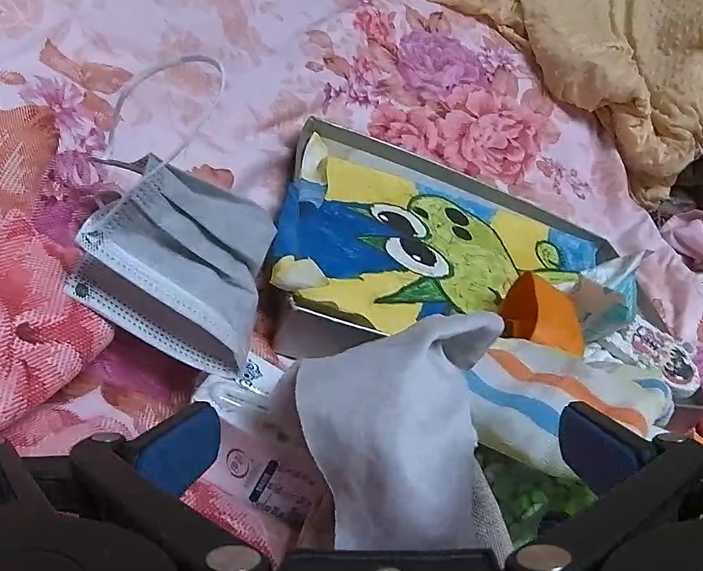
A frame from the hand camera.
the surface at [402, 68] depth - 0.584 m
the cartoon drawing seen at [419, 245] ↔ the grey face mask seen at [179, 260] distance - 0.249 m
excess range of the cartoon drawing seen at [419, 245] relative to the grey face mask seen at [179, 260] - 0.216 m
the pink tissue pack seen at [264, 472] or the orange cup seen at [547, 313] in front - the pink tissue pack
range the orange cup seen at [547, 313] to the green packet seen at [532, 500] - 0.143 m
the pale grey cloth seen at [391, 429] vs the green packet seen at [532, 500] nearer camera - the pale grey cloth
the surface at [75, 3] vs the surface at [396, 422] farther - the surface at [75, 3]
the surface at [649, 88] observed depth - 0.684 m
